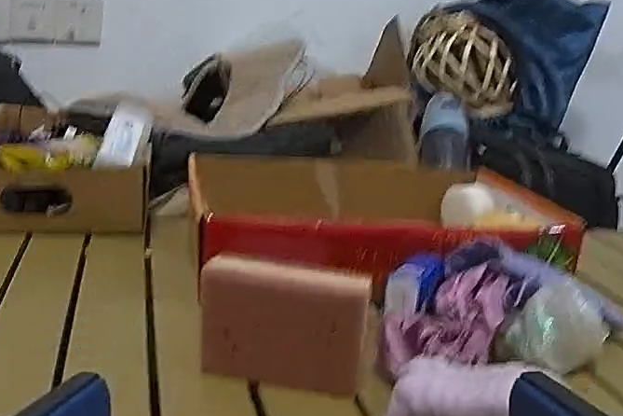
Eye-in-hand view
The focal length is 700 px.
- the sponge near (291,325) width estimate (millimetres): 104
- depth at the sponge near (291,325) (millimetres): 400
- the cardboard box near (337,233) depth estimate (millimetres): 523
